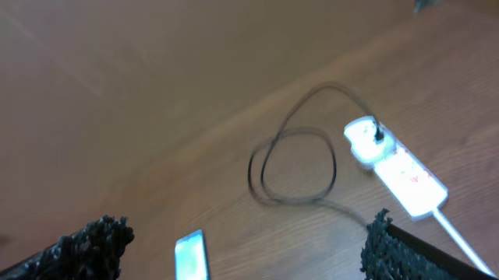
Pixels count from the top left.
The narrow white power strip is located 15.9 inches from the end effector's fingertips.
